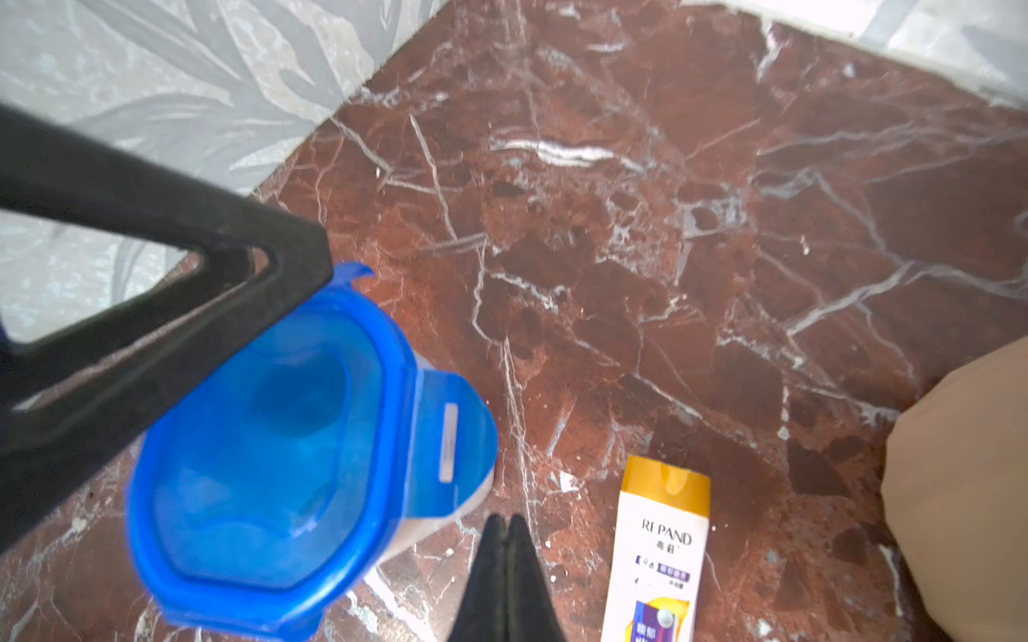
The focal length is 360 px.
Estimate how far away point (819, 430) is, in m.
0.20
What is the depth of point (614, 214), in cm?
26.3
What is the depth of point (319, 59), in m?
0.39
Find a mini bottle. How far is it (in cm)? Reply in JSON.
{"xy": [659, 545], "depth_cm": 17.3}
